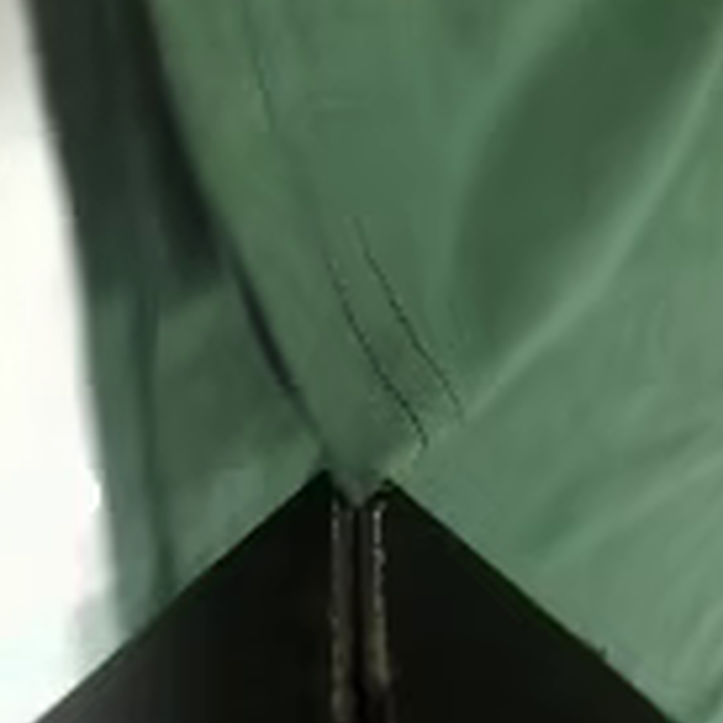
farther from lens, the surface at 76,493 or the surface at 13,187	The surface at 76,493
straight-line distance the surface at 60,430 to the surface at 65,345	1.5 cm
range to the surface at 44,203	17.7 cm
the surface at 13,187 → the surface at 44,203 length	0.6 cm
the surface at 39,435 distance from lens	19.5 cm
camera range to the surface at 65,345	19.0 cm
